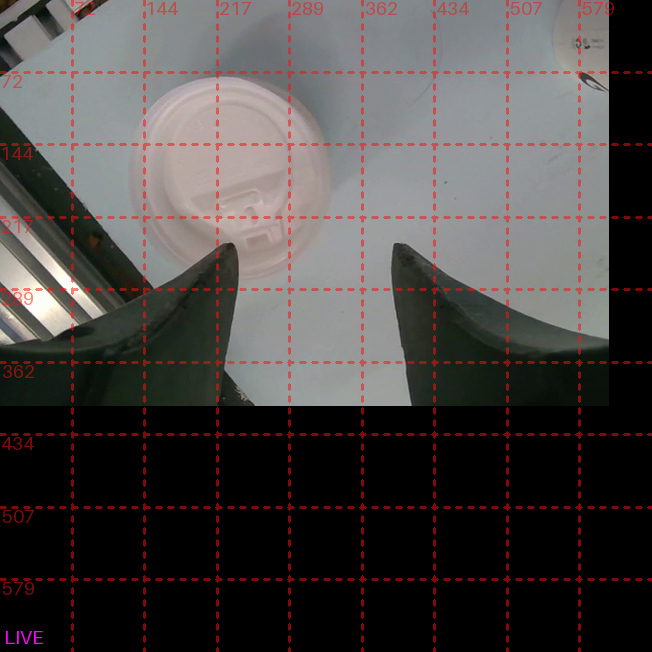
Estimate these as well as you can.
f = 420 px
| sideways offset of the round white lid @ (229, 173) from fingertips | left: 3.9 cm |
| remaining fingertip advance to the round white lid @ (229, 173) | 5.0 cm |
